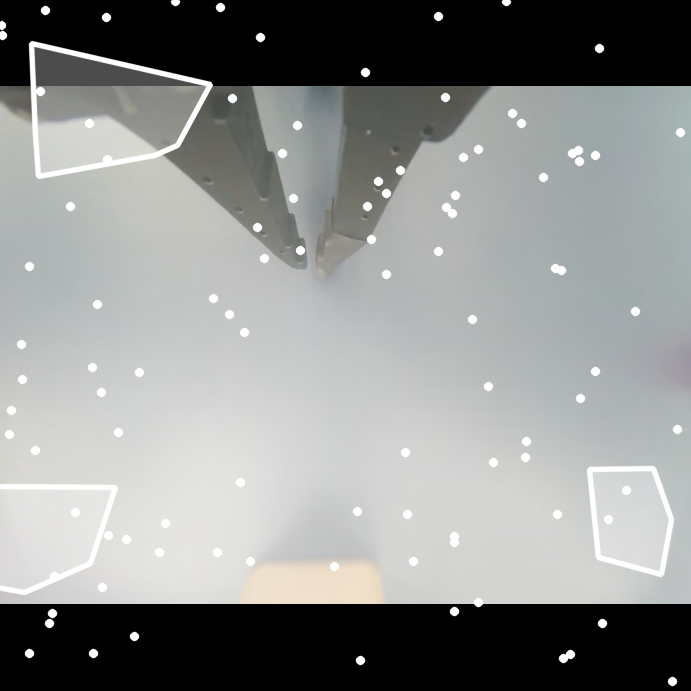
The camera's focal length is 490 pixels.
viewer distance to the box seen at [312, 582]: 14.8 cm
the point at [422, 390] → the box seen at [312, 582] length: 7.3 cm
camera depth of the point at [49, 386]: 14.9 cm
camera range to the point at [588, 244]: 15.3 cm
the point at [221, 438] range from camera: 15.5 cm
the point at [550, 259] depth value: 15.3 cm
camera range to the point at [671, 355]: 15.7 cm
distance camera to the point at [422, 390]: 15.6 cm
